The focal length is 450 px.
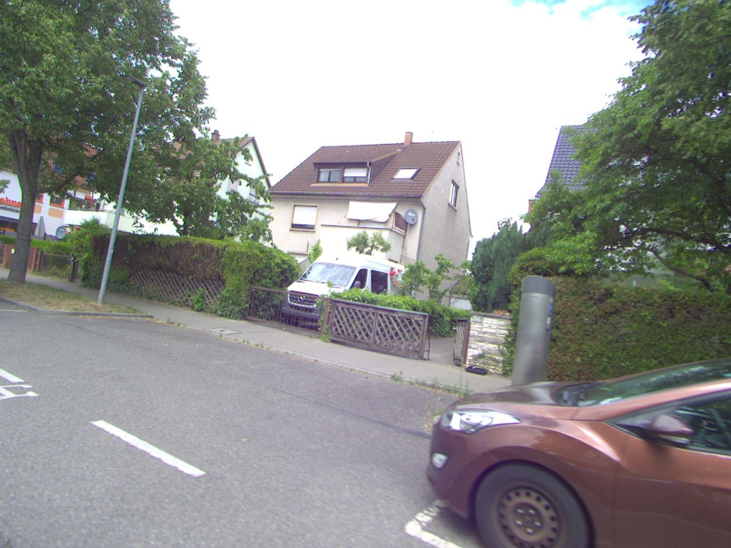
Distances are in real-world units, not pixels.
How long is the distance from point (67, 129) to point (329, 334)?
9.46 m

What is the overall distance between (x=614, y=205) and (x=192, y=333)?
9716mm

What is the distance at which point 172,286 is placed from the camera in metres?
14.8

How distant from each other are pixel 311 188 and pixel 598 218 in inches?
847

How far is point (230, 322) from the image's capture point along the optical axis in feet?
40.5

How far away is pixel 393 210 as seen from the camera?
25.2 m

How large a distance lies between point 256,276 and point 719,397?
12236mm

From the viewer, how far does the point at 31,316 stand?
9.36 m

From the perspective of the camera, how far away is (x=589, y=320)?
825 centimetres

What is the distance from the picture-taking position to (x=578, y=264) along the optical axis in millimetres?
8395

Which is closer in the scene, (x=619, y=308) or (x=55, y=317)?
(x=619, y=308)

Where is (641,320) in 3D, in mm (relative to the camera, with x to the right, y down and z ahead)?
(4739, 783, 7822)

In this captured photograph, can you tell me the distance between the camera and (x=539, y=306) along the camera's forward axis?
6.22 m

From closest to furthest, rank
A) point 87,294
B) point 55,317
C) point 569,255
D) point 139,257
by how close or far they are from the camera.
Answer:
point 569,255 < point 55,317 < point 87,294 < point 139,257

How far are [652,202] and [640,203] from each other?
31 cm

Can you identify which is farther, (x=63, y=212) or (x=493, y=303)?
(x=63, y=212)

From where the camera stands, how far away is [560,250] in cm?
932

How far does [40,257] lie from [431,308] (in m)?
17.4

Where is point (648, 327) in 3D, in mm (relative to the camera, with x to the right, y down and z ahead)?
(4829, 878, 7773)

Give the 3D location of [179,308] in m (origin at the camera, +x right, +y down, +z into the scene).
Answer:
(-5.90, 1.05, 14.19)

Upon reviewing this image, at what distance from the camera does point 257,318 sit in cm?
1353

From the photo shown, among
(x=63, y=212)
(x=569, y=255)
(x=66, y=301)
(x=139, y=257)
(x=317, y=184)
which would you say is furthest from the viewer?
(x=63, y=212)

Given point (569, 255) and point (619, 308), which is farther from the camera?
point (569, 255)
